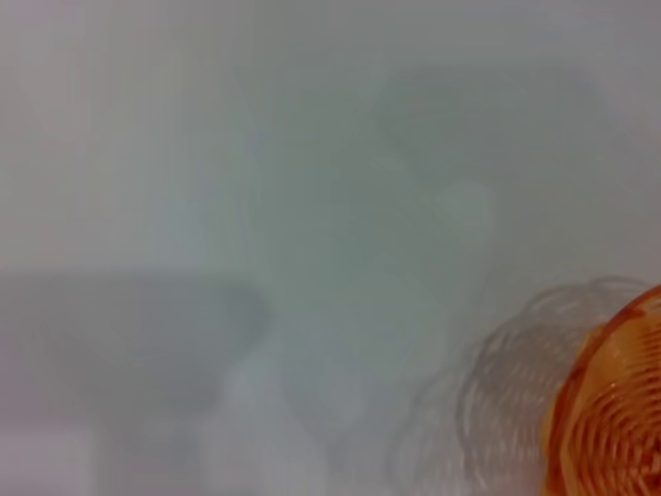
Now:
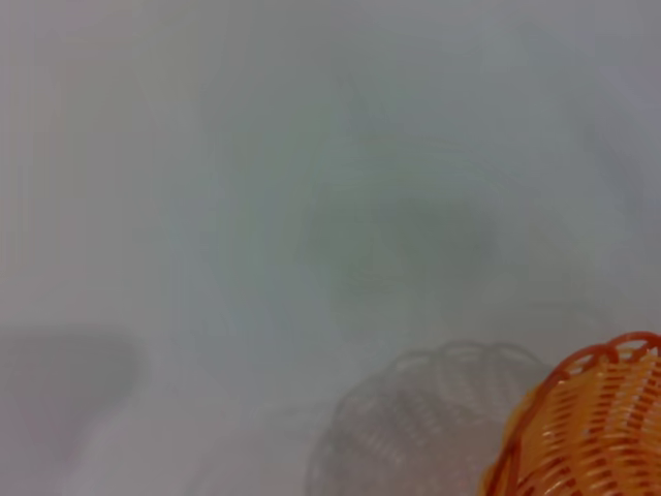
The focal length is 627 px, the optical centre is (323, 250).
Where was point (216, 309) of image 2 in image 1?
[391, 79]
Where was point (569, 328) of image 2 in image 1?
out of view
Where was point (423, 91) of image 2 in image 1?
out of view
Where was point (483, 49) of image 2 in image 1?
out of view
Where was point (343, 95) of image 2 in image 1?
out of view
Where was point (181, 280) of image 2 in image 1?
[354, 58]
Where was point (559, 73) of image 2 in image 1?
out of view
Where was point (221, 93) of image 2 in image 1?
out of view
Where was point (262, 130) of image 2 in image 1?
out of view
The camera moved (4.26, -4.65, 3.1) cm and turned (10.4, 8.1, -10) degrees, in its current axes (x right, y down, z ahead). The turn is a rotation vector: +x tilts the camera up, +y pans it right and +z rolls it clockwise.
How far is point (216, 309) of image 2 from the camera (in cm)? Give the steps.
In image 1: (391, 79)
Lens distortion: small
Without the rotation = (391, 79) rotated by (-10.4, -8.1, 10) degrees = (319, 203)
Parallax in y = 203 − 309 = -106 px
Pixels from centre = 203 − 250 = -47 px
Depth = (focal length × move down − pixels from centre × move ahead) ÷ parallax = (627 × (-4.65) − (-47) × 3.1) ÷ (-106) = (-2915.55 − (-145.7)) ÷ (-106) = -2769.85 ÷ (-106) = 26.1 cm
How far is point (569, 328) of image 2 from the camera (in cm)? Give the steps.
In image 1: out of view, so can't triangulate
Depth ≈ 34.0 cm
